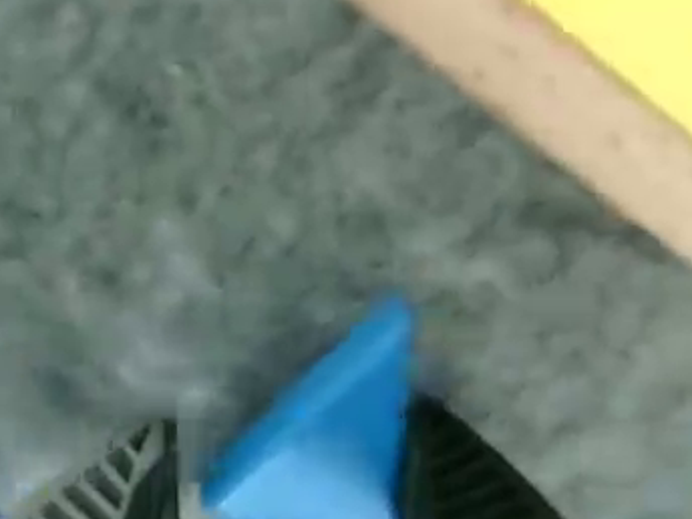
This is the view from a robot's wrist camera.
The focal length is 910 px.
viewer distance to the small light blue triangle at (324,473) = 10.8cm
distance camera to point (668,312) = 11.6cm
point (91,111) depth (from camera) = 9.8cm
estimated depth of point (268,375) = 11.2cm
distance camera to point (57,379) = 10.9cm
